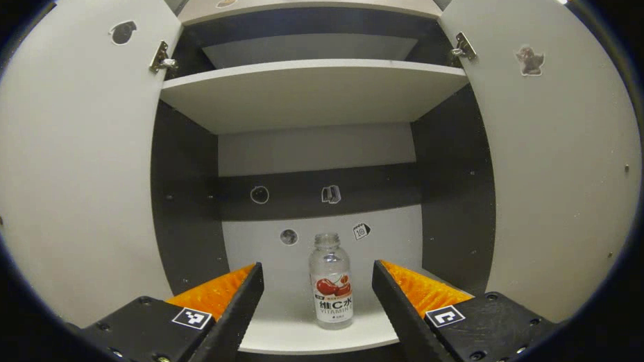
quick check: the spot at (277, 318) or the spot at (287, 84) closer to cam? The spot at (287, 84).
I'd like to know which is nearer the camera: the spot at (381, 125) or the spot at (133, 150). The spot at (133, 150).
How far into the scene is the spot at (451, 195), counting from the camera? 37.1 cm.
